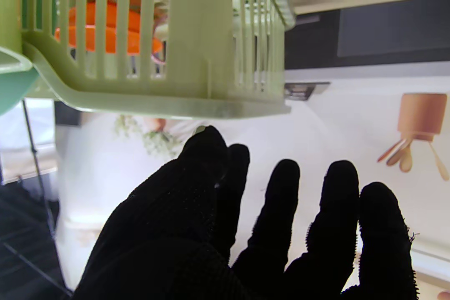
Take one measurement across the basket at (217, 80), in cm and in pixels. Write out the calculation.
Real size ~ 26.6 cm
Opposite edges: (30, 59), (283, 59)
Size in the image = 283 - 30 = 253 px
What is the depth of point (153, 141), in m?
0.795
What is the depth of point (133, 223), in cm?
6.1
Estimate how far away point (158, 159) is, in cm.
80.5
